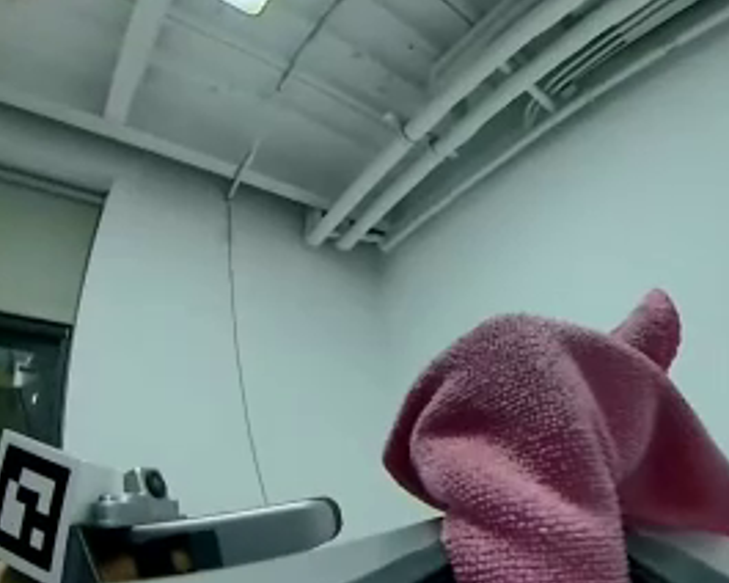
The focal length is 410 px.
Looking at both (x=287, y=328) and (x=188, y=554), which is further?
(x=287, y=328)

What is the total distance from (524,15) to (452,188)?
3.250 feet

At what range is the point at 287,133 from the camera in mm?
2316

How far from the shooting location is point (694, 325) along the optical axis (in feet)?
3.355

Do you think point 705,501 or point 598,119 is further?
point 598,119

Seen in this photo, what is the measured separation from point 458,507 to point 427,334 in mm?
2188

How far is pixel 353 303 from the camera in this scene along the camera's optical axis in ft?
8.363

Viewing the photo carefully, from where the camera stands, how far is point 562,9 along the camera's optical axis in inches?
47.66

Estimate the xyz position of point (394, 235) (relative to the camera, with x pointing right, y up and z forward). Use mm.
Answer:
(173, 341, 2573)

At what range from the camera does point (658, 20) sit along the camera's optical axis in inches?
48.29

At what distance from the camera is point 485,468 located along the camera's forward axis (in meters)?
0.082

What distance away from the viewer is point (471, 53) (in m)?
1.654

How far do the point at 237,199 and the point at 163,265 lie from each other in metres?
0.586

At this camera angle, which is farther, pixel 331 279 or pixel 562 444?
pixel 331 279

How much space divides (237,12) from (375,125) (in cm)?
87.9

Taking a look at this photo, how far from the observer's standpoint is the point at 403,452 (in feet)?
0.370

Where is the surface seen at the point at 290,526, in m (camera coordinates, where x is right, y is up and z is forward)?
(-0.045, -0.119, 0.211)

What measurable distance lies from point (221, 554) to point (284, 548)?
0.032 metres

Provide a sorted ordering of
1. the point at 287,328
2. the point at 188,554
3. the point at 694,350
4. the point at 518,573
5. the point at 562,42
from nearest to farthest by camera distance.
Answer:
the point at 518,573, the point at 188,554, the point at 694,350, the point at 562,42, the point at 287,328

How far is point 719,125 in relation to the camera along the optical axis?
1.038 m

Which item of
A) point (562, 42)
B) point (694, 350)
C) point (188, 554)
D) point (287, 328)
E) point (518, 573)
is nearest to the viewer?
point (518, 573)

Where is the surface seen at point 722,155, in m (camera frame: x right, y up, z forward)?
(1.161, 0.506, 1.018)

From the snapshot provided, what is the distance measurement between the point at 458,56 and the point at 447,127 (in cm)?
32.9
